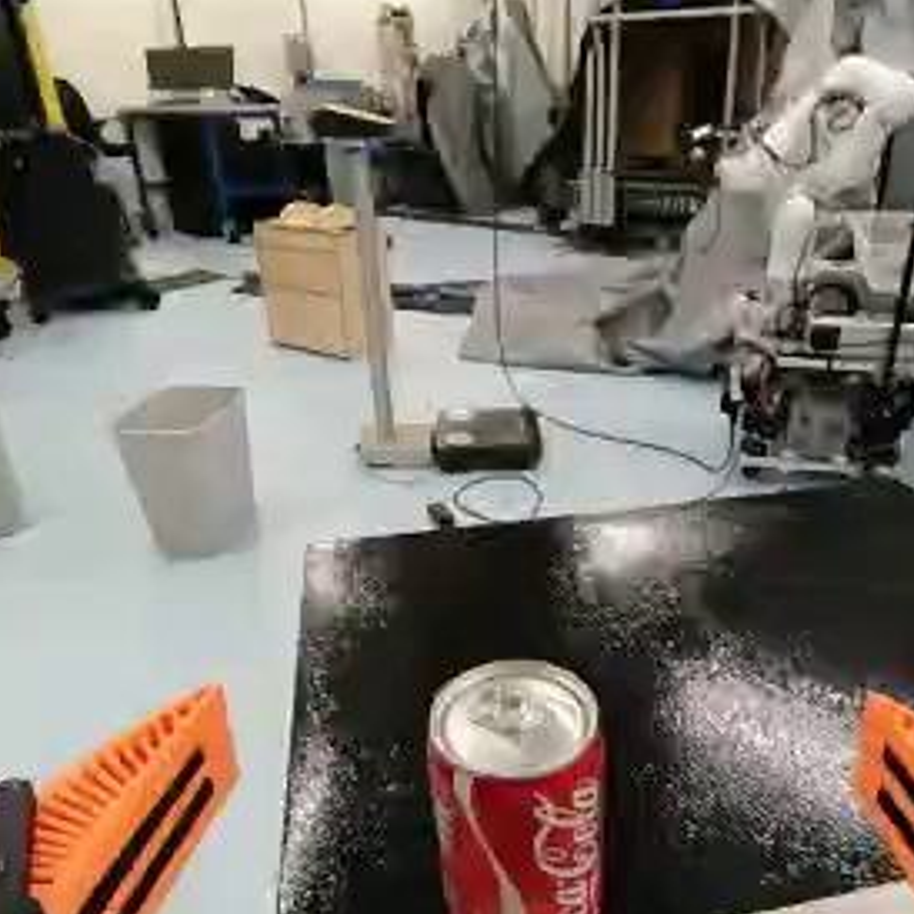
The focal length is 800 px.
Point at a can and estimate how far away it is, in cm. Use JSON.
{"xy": [522, 825], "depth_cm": 24.9}
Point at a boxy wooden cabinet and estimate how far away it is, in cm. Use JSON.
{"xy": [308, 291], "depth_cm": 355.1}
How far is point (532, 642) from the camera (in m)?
0.475
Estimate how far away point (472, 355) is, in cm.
371.1
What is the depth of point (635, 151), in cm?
535.4
